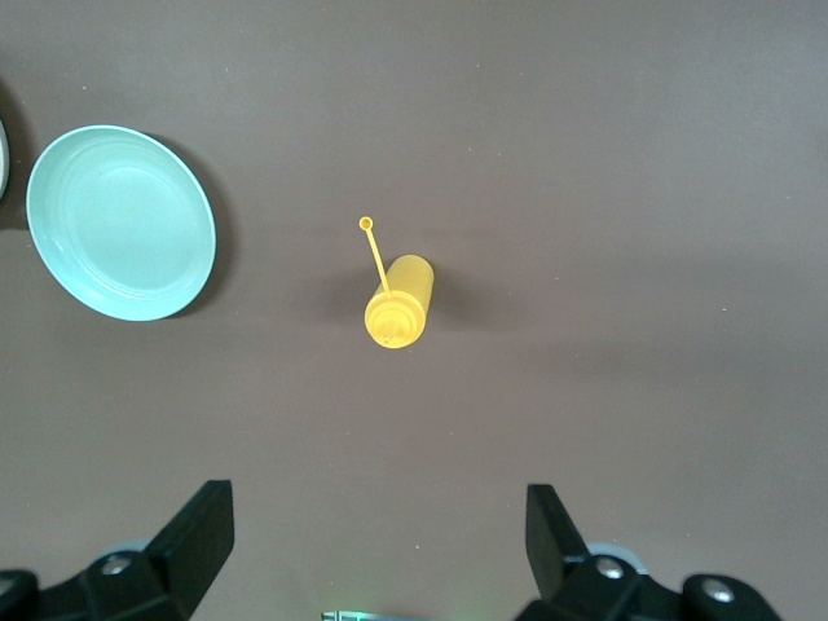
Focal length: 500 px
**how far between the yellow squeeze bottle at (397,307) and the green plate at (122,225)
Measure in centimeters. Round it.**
roughly 34 cm

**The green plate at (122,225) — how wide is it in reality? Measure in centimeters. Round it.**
roughly 20 cm

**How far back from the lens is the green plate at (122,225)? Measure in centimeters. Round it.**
roughly 53 cm

